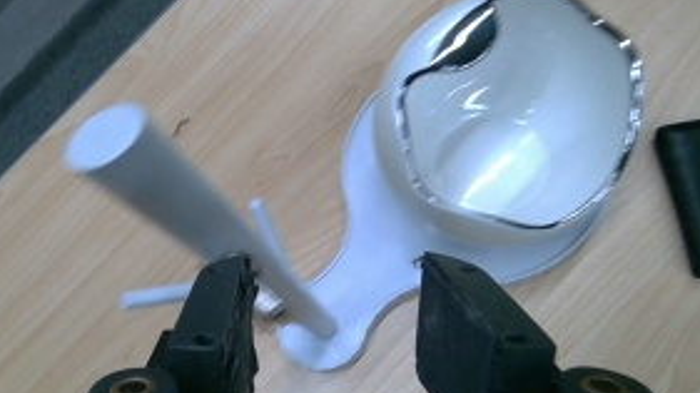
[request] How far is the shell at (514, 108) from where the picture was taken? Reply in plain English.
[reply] The shell at (514, 108) appears at a camera distance of 34.1 centimeters.
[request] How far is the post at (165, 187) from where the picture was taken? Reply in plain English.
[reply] The post at (165, 187) appears at a camera distance of 13.9 centimeters.
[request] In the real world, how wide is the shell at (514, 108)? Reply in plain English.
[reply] The span of the shell at (514, 108) from edge to edge is 12.8 centimeters.
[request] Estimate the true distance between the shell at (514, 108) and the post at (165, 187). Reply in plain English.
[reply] Measured point to point, the shell at (514, 108) and the post at (165, 187) are 28.1 centimeters apart.
